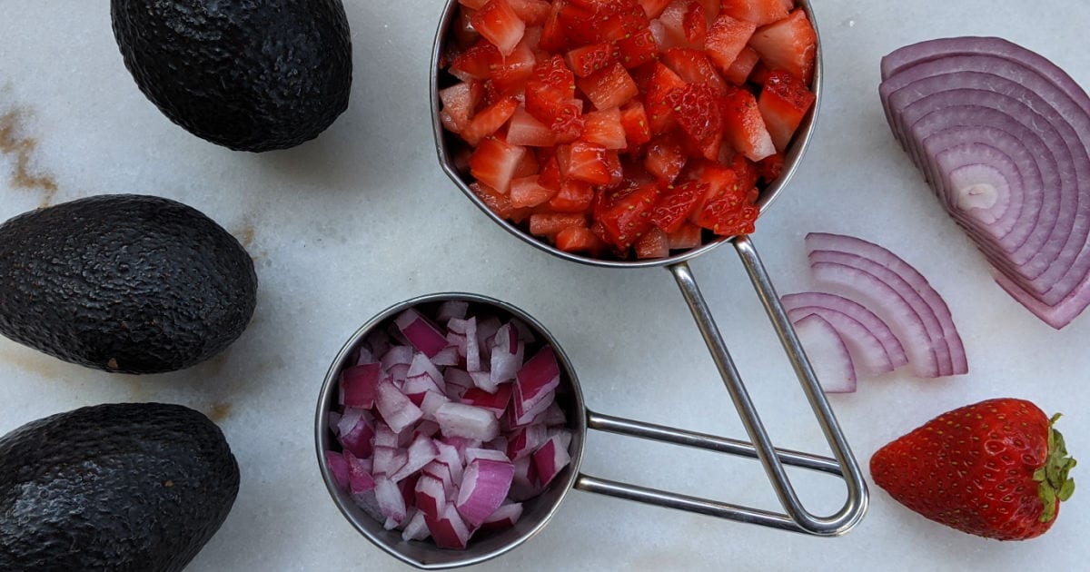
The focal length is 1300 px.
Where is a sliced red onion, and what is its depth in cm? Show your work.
Location: (912, 282)
Edge pixels: (807, 234), (966, 359)
Apparent span = √((966 - 807)² + (359 - 234)²) = 202 px
Physical span ≈ 5.8 cm
Distance = focal length × physical span / apparent span = 1300 × 5.8 / 202 = 37.3 cm
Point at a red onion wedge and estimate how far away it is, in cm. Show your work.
Location: (827, 354)
Edge pixels: (806, 316), (848, 392)
Apparent span = √((848 - 806)² + (392 - 316)²) = 87 px
Physical span ≈ 2.5 cm
Distance = focal length × physical span / apparent span = 1300 × 2.5 / 87 = 37.4 cm
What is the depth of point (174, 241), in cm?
33.0
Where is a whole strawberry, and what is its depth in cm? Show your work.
Location: (982, 469)
Edge pixels: (871, 468), (1067, 472)
Apparent span = √((1067 - 871)² + (472 - 468)²) = 196 px
Physical span ≈ 5.2 cm
Distance = focal length × physical span / apparent span = 1300 × 5.2 / 196 = 34.5 cm
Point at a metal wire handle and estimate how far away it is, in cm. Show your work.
Location: (751, 426)
Edge pixels: (675, 265), (795, 530)
Apparent span = √((795 - 675)² + (530 - 265)²) = 291 px
Physical span ≈ 7.5 cm
Distance = focal length × physical span / apparent span = 1300 × 7.5 / 291 = 33.5 cm
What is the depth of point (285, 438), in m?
0.367
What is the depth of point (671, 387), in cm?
37.2
